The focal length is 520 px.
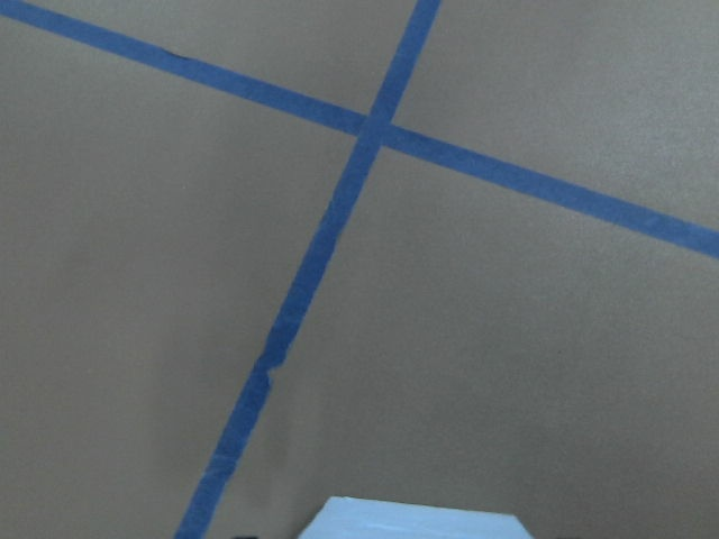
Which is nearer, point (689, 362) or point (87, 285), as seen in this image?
point (689, 362)

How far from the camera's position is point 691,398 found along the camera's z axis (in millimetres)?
176

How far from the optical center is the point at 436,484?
0.583ft

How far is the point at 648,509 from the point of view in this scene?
0.17 meters

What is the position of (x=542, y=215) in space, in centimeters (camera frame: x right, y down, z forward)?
(6.9, -2.0, 19.6)

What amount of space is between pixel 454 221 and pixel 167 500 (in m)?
0.15

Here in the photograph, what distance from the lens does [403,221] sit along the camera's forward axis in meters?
0.20

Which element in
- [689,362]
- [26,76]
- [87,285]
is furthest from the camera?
[26,76]

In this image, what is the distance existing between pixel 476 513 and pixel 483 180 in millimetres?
120

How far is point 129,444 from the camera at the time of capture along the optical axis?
0.19 meters

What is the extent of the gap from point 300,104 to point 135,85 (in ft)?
0.25

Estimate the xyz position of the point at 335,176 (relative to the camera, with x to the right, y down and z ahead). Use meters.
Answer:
(-0.010, -0.036, 0.208)

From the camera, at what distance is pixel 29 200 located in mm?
220

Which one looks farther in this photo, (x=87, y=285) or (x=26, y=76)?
(x=26, y=76)

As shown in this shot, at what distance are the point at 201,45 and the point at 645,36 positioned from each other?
18.7 cm

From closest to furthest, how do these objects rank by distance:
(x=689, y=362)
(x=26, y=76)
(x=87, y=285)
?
(x=689, y=362), (x=87, y=285), (x=26, y=76)

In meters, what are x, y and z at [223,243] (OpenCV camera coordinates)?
(-0.054, -0.010, 0.206)

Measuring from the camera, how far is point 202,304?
7.91 inches

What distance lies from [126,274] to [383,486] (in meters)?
0.13

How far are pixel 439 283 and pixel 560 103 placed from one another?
0.09 meters

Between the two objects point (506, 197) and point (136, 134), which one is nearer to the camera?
point (506, 197)

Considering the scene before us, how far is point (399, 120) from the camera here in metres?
0.21

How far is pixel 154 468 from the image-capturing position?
18.8cm
